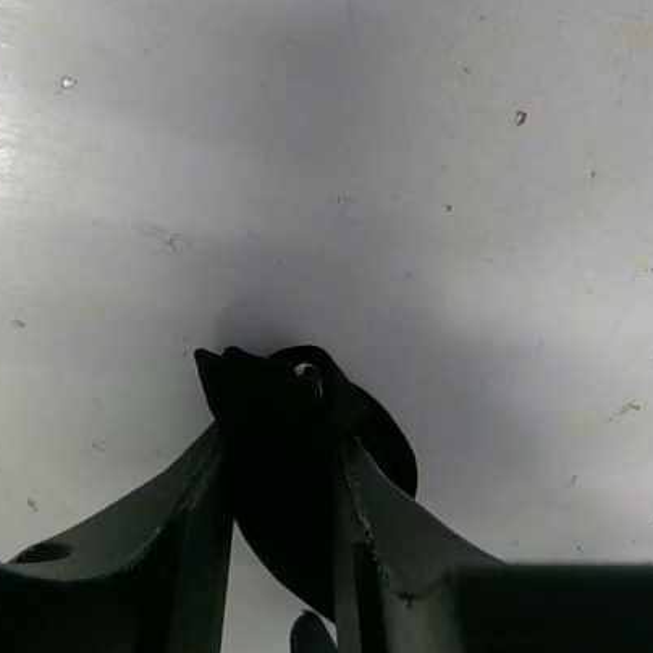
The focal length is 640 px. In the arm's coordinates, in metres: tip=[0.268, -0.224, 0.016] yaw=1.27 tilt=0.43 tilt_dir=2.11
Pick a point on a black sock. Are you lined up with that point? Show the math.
Black sock: pixel (275, 388)
Where the gripper would land: (284, 438)
Error right in the image ≈ -0.001 m
Error up in the image ≈ 0.013 m
Image right, in the arm's axes = (cos(yaw), sin(yaw)) = (cos(1.27), sin(1.27)) = (0.296, 0.955)
Image up, in the arm's axes = (-sin(yaw), cos(yaw)) = (-0.955, 0.296)
Move = error right × image right + error up × image up = -0.001 × (0.296, 0.955) + 0.013 × (-0.955, 0.296) = (-0.013, 0.003) m
Goal = tip + move = (0.268, -0.224) + (-0.013, 0.003) = (0.255, -0.221) m
Distance to move = √((-0.013)² + 0.003²) = 0.013 m
Lined up (within 0.02 m)? 0.013 < 0.02, so yes
